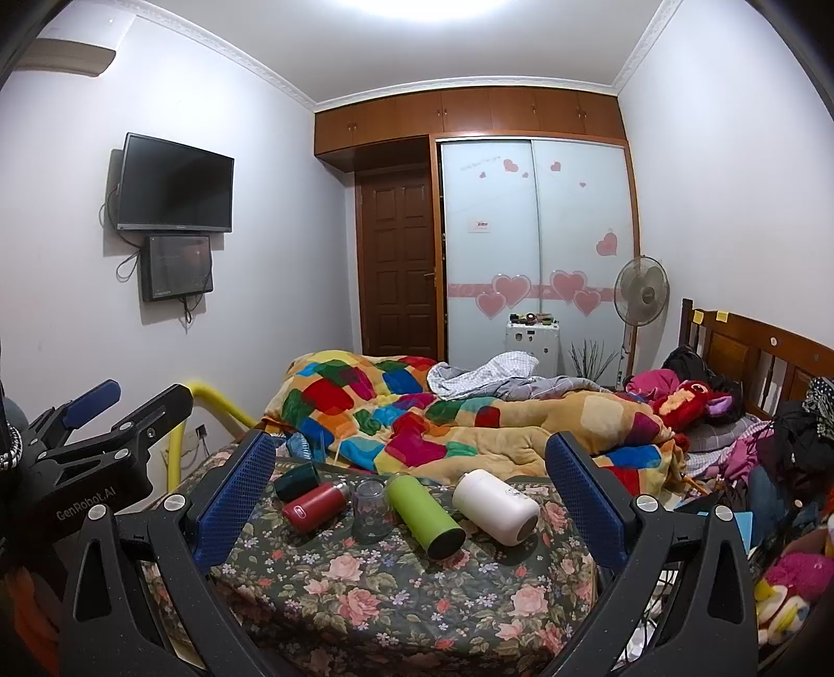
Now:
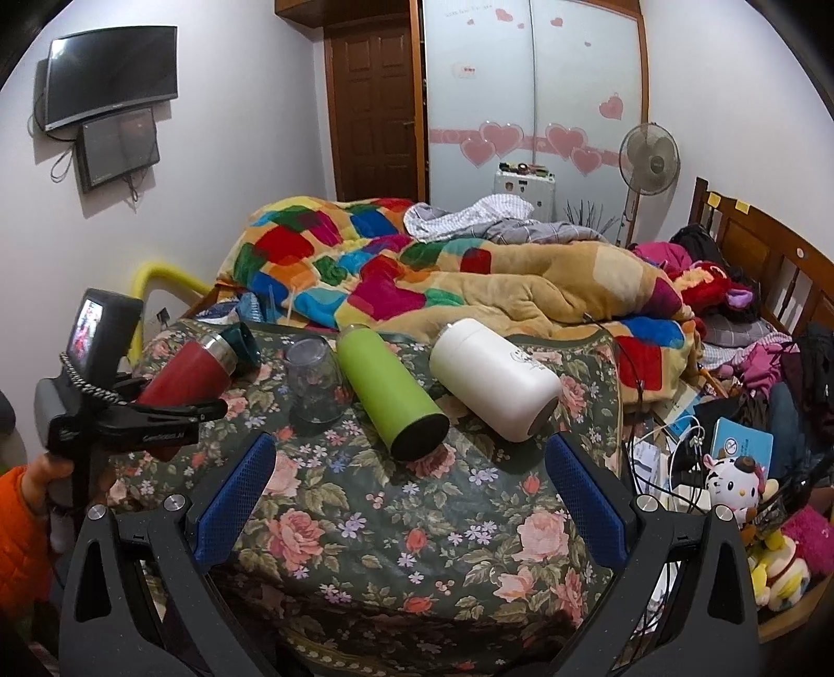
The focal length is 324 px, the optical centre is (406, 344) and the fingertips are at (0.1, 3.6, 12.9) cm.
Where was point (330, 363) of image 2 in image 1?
[382, 498]
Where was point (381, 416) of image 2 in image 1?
[420, 530]
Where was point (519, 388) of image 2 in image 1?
[510, 512]
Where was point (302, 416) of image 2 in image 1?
[361, 531]
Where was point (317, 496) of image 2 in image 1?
[374, 580]
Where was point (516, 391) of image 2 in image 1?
[508, 514]
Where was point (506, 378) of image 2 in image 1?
[502, 506]
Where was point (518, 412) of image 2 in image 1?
[510, 526]
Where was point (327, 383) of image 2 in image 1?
[379, 511]
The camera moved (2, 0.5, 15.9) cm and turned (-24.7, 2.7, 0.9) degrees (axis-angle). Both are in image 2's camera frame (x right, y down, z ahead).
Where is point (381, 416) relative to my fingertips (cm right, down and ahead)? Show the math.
In image 1: (420, 530)
Lens distortion: too large to triangulate
Depth by eye ≈ 30.5 cm
Right of the camera ≈ -2.4 cm
Down from the camera ≈ 7.0 cm
Offset = (right, down, depth) − fingertips = (-2.4, 7.0, 30.5) − (0.1, 3.6, 12.9) = (-2.5, 3.4, 17.6) cm
Between the fingers? no
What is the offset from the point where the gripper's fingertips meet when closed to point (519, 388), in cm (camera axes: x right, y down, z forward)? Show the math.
In image 1: (510, 512)
Lens distortion: too large to triangulate
Depth by eye ≈ 28.1 cm
Right of the camera ≈ 10.3 cm
Down from the camera ≈ 4.1 cm
Offset = (right, down, depth) − fingertips = (10.3, 4.1, 28.1) − (0.1, 3.6, 12.9) = (10.2, 0.5, 15.2) cm
Between the fingers? no
